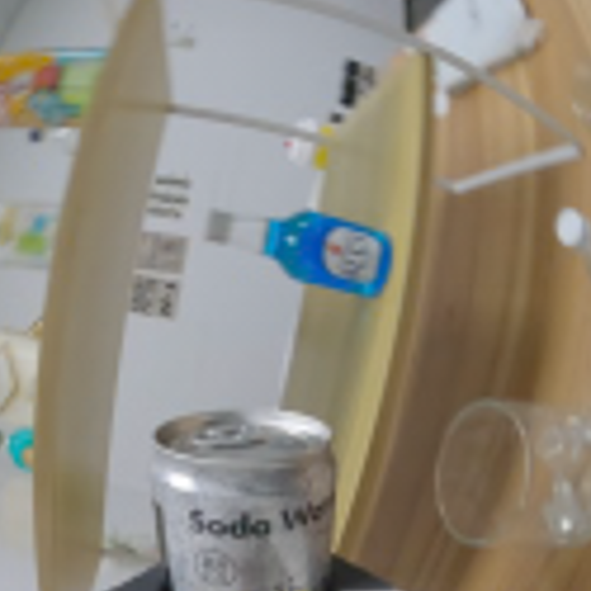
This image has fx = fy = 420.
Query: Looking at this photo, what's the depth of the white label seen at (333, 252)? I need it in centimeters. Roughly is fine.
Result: 21
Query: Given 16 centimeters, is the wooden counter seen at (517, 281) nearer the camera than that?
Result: nope
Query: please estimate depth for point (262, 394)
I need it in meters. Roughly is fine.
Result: 2.04
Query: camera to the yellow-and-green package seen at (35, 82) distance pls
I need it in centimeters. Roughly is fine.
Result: 17
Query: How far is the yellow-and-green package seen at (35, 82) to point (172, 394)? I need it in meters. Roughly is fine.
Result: 1.92
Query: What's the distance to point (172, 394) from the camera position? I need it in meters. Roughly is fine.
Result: 1.94
